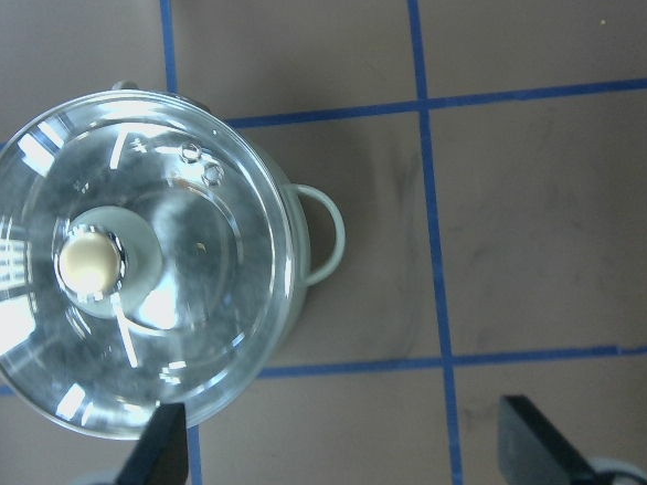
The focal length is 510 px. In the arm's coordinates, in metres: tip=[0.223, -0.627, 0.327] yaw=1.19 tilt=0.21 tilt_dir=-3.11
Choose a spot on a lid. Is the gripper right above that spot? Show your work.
Lid: at (129, 270)
Spot straight below the gripper: (344, 314)
Error right in the picture ≈ -0.129 m
Error up in the picture ≈ 0.044 m
Picture right, in the arm's axes = (cos(yaw), sin(yaw)) = (cos(1.19), sin(1.19)) = (0.372, 0.928)
Picture up, in the arm's axes = (-sin(yaw), cos(yaw)) = (-0.928, 0.372)
Move = error right · picture right + error up · picture up = -0.129 · (0.372, 0.928) + 0.044 · (-0.928, 0.372) = (-0.089, -0.103) m
Goal = tip + move = (0.223, -0.627) + (-0.089, -0.103) = (0.134, -0.730) m
Length of the move = √((-0.089)² + (-0.103)²) = 0.136 m
Lined up (within 0.02 m)? 0.136 ≥ 0.02, so no
